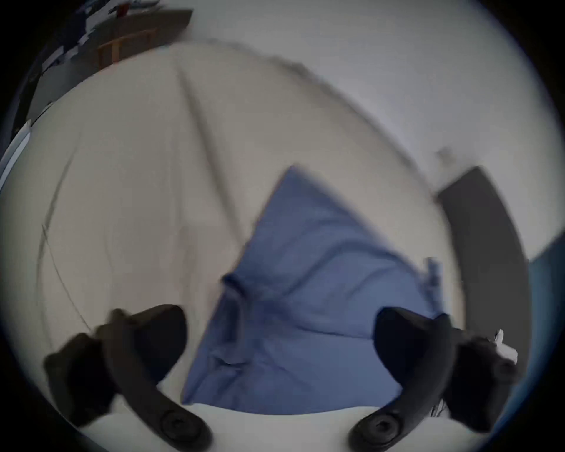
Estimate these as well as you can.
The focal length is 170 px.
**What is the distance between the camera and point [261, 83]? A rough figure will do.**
35 centimeters

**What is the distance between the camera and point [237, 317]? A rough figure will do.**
14 centimeters

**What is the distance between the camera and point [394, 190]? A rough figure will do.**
42 centimeters

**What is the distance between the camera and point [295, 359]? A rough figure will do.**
13 centimeters

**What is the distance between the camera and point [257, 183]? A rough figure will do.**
20 centimeters

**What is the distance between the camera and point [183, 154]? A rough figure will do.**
17 centimeters

